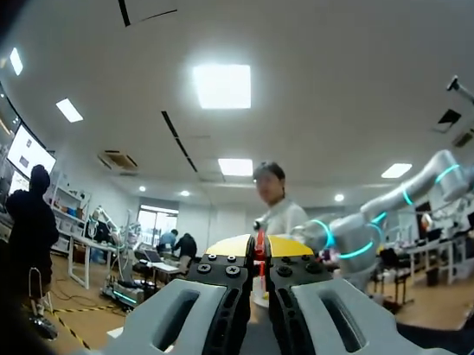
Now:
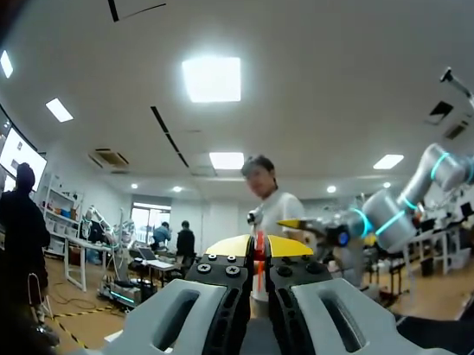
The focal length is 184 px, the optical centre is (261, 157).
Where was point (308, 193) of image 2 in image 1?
[315, 200]
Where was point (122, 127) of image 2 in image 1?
[132, 130]
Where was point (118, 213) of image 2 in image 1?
[125, 215]
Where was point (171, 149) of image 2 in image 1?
[180, 154]
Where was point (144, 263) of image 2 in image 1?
[148, 264]
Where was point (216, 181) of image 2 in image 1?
[224, 187]
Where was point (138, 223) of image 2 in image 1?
[145, 225]
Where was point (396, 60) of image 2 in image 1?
[404, 69]
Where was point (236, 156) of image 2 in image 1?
[245, 163]
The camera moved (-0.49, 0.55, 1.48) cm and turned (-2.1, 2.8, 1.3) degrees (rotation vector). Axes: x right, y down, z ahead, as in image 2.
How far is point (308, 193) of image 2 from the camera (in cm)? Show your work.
Same point in image 1: (315, 200)
Lens distortion: small
With the camera's turn undone = (315, 200) rotated by (2.1, -2.8, -1.3) degrees = (306, 191)
Parallax in x = 306 - 308 = -2 px, too small to triangulate
Depth ≈ 480.1 cm
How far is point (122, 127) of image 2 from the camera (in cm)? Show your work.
Same point in image 1: (132, 130)
Lens distortion: too large to triangulate
Depth ≈ 225.2 cm
